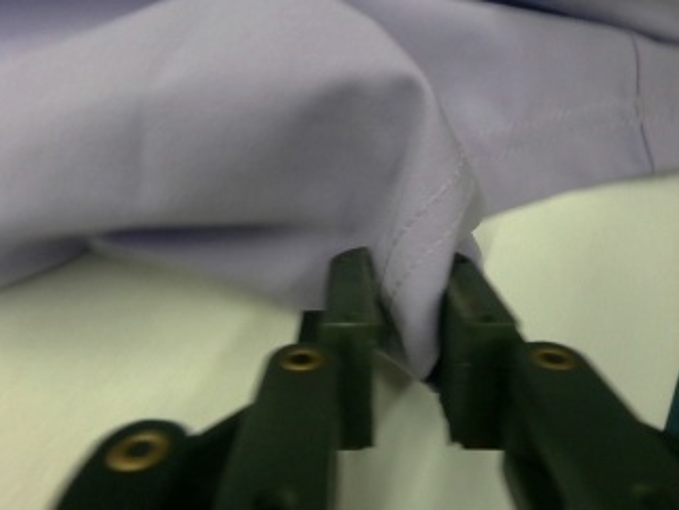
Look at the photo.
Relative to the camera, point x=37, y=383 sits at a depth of 4.4in.
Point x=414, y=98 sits 4.0in from the camera.
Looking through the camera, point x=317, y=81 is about 3.8in away.
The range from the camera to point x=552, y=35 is 5.4in.
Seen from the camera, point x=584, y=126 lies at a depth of 5.1in.
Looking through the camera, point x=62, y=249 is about 3.9in away.
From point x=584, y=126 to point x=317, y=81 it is 3.2in.
